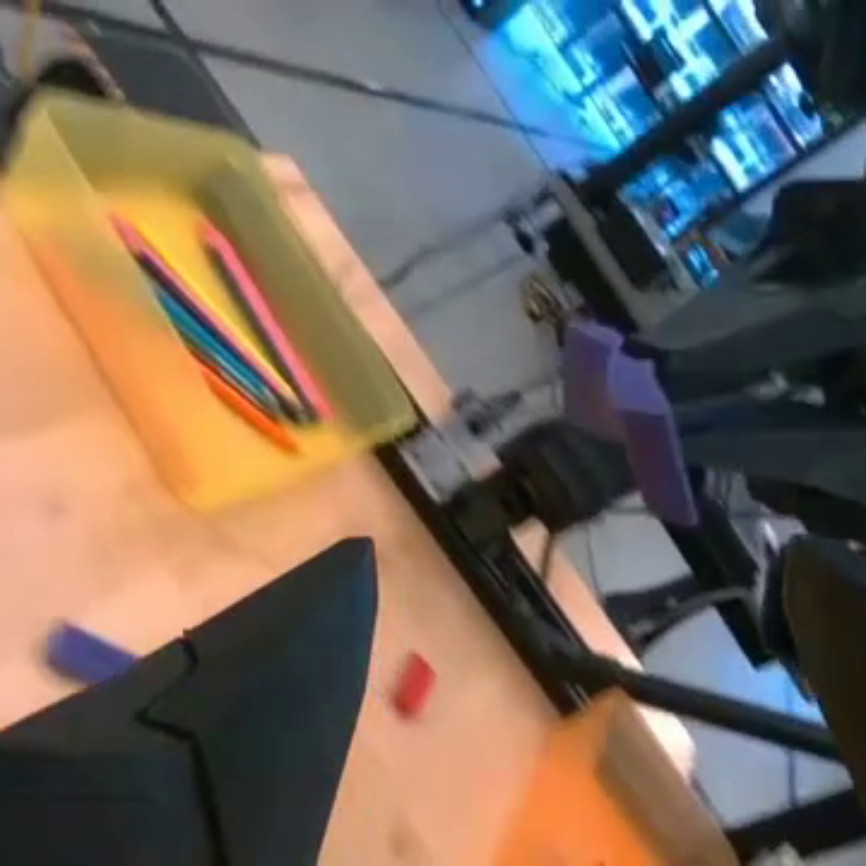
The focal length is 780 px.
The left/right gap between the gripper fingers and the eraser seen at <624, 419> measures 1.0 centimeters to the right.
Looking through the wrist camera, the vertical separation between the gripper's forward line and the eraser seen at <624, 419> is 1.0 centimeters up.
